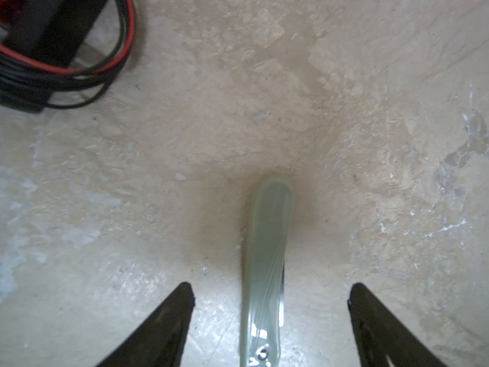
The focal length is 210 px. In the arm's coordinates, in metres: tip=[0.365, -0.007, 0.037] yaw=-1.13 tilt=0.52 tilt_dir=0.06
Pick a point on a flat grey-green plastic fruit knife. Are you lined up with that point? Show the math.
Flat grey-green plastic fruit knife: pixel (267, 239)
Spot straight below the gripper: (263, 273)
Error right in the image ≈ 0.003 m
Error up in the image ≈ 0.018 m
Image right, in the arm's axes = (cos(yaw), sin(yaw)) = (cos(-1.13), sin(-1.13)) = (0.427, -0.904)
Image up, in the arm's axes = (-sin(yaw), cos(yaw)) = (0.904, 0.427)
Move = error right × image right + error up × image up = 0.003 × (0.427, -0.904) + 0.018 × (0.904, 0.427) = (0.018, 0.005) m
New position = tip + move = (0.365, -0.007) + (0.018, 0.005) = (0.383, -0.002) m
Length of the move = √(0.018² + 0.005²) = 0.019 m
Lined up (within 0.02 m)? 0.019 < 0.02, so yes
